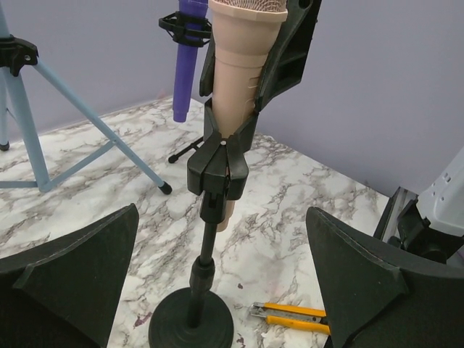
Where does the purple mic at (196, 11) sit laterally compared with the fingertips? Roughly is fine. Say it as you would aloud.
Fifty-one millimetres to the left
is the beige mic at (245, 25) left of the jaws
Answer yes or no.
No
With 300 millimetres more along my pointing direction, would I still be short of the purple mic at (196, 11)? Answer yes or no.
Yes
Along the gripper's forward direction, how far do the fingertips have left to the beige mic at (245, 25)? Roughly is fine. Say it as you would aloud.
Ninety-five millimetres
